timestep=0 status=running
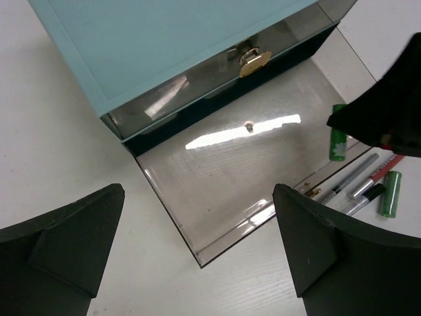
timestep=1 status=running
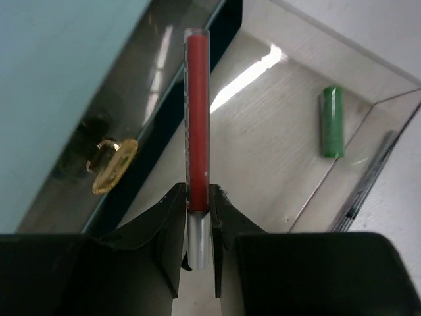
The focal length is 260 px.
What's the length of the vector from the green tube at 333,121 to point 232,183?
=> 11.5 centimetres
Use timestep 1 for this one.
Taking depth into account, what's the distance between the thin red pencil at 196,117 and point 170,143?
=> 15.9 centimetres
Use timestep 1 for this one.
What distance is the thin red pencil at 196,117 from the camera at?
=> 12.3 centimetres
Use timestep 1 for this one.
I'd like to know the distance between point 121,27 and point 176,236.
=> 9.6 centimetres
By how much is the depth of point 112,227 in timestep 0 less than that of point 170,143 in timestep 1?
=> 14.7 centimetres
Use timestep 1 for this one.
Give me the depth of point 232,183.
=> 27.1 centimetres
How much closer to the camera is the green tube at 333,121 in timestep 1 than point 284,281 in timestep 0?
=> 10.2 centimetres
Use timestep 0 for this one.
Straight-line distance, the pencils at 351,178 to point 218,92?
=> 23.5 centimetres
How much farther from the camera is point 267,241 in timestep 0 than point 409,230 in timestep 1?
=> 10.4 centimetres
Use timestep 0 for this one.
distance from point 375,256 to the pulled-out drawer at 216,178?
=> 30.9 centimetres
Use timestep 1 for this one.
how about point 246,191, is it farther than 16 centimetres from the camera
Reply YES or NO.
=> YES
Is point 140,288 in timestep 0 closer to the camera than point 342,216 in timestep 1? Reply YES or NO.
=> NO
